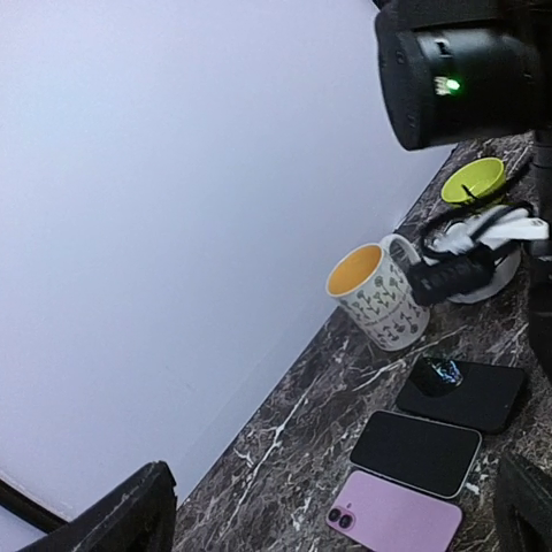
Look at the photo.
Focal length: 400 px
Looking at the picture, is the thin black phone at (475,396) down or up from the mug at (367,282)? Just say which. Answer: Down.
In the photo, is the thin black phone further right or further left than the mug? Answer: Right.
